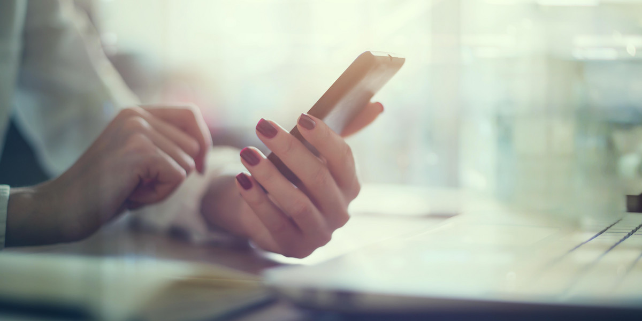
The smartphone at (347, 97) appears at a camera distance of 33 cm.
